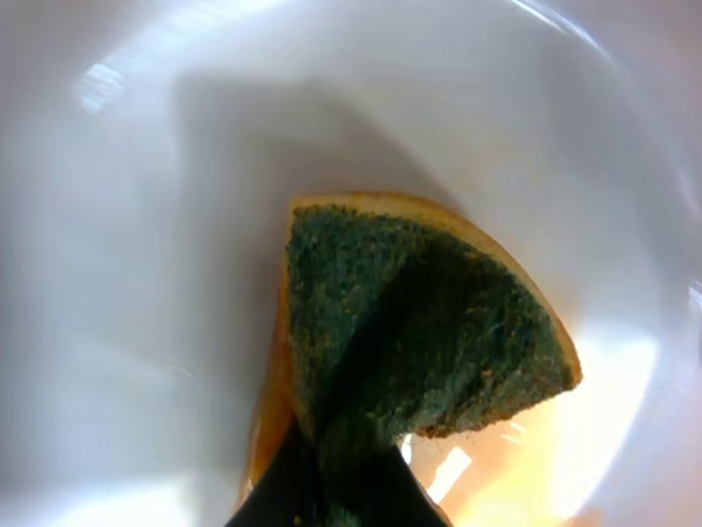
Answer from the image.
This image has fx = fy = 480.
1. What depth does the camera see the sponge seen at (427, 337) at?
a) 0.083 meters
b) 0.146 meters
a
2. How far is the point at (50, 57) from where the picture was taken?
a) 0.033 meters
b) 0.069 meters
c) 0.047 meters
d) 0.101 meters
b
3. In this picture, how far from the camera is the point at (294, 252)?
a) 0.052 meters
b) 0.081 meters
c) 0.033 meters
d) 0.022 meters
b
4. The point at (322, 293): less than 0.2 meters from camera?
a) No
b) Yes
b
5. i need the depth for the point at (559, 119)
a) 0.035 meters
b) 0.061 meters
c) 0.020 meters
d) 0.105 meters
d
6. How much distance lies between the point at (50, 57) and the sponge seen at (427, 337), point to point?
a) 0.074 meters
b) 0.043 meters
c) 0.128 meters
a
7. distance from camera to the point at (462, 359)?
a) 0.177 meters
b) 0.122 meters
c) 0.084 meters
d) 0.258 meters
c
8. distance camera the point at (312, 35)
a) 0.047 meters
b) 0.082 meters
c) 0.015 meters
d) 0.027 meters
b
